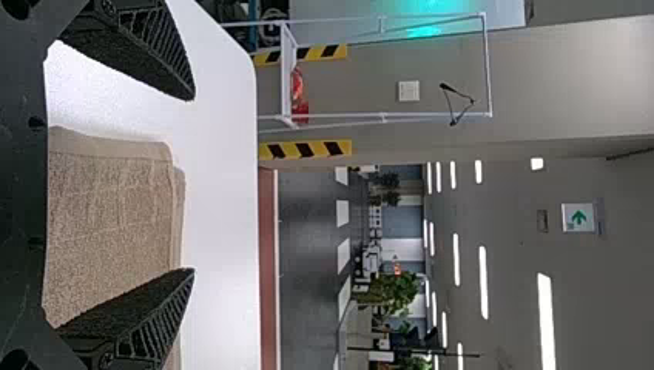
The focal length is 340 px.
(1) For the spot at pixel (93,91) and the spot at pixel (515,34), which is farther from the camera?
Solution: Of the spot at pixel (93,91) and the spot at pixel (515,34), the more distant from the viewpoint is the spot at pixel (515,34).
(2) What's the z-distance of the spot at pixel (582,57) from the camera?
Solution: The spot at pixel (582,57) sits 1.87 meters from the camera.
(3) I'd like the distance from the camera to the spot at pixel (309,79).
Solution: From where the picture was taken, the spot at pixel (309,79) is about 2.16 meters away.
